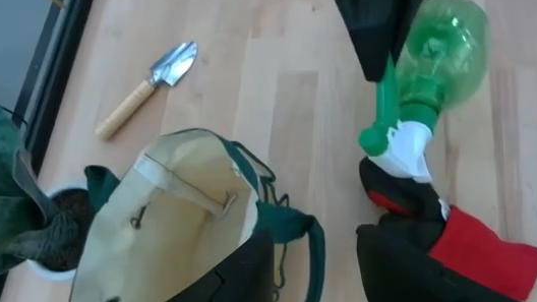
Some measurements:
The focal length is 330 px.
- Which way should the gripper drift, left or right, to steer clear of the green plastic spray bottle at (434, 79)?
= left
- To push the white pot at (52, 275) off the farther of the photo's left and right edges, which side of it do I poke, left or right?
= left
